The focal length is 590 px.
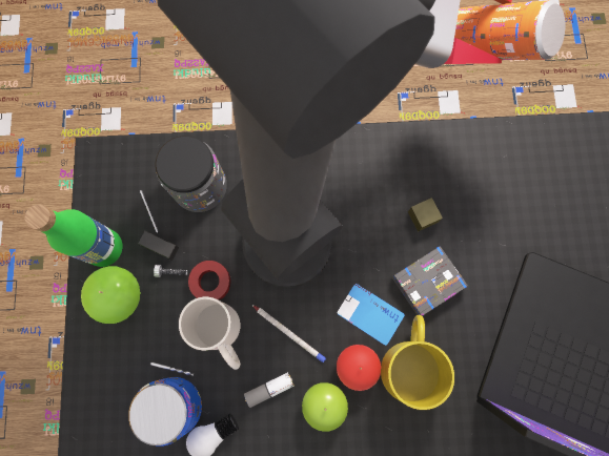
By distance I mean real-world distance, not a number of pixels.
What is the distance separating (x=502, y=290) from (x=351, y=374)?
26.5 cm

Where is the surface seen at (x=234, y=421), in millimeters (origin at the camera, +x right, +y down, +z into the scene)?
(-99, 270, 834)

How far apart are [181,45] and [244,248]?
1222mm

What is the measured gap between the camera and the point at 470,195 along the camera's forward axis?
0.922m

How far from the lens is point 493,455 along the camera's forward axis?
851mm

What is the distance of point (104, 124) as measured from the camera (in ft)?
5.992

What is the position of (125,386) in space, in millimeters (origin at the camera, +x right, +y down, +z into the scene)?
(-264, 233, 871)

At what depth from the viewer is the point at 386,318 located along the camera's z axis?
88.6 cm

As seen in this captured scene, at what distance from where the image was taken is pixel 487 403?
31.68 inches

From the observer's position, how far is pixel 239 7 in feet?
0.880

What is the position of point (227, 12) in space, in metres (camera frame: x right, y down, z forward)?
(-0.036, -0.102, 0.272)

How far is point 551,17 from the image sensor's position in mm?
664

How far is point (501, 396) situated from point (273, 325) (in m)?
0.336

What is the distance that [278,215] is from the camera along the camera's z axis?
56.1 centimetres

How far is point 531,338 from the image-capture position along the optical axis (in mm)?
868
